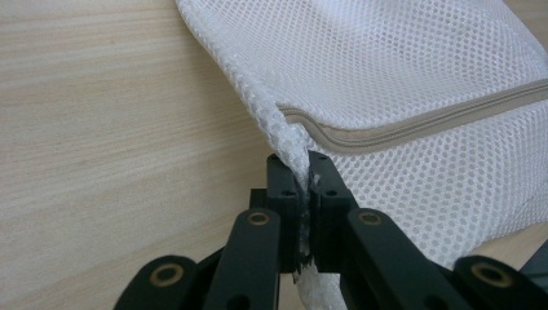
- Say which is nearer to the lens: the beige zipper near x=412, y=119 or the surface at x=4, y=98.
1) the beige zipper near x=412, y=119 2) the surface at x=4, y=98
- 2
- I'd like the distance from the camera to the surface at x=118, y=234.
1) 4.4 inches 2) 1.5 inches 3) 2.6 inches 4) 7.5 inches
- 1
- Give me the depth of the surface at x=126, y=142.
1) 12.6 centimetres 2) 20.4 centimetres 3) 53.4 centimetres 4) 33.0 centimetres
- 1
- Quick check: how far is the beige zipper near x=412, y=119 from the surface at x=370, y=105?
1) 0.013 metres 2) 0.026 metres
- 2
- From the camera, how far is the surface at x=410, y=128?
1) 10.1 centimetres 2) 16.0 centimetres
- 2
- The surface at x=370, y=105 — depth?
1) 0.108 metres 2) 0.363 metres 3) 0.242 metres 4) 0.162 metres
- 4
